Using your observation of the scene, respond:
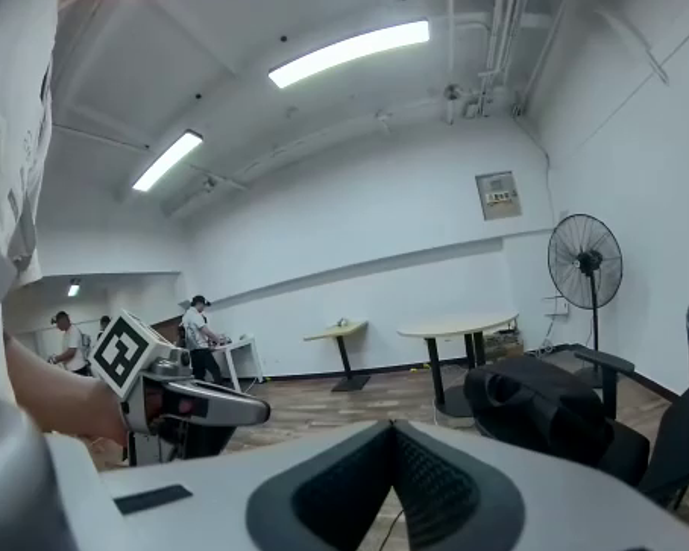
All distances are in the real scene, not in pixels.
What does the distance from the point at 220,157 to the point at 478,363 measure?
3937 mm

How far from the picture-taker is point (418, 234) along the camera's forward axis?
260.5 centimetres

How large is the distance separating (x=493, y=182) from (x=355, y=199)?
1.69 metres

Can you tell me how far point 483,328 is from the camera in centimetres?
119.8

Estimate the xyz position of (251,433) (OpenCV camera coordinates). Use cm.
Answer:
(-97.9, 147.2, 190.8)

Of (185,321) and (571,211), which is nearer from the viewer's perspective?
(571,211)

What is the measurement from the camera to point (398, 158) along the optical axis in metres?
2.72

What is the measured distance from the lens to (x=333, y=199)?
3.05 m

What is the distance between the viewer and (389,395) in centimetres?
210.0

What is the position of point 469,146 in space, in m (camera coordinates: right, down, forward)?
(1.417, -1.623, 2.366)

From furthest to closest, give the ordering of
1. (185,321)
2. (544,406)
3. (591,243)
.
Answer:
1. (185,321)
2. (591,243)
3. (544,406)

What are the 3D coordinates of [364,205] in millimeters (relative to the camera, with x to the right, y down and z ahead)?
(239, -881, 2876)

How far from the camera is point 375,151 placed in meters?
2.84

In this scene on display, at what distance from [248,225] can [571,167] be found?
424.8cm

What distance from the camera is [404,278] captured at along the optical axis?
8.862ft

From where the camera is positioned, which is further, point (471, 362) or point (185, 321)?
point (185, 321)

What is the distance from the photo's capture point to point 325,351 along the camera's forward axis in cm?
310.8

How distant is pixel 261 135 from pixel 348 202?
142.9 cm

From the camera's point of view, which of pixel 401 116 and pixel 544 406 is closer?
pixel 544 406

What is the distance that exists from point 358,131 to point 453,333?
9.028 ft

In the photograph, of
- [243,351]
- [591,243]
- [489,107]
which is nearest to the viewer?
[591,243]

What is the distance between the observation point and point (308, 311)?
3219mm

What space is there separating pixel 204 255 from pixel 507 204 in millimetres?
4792
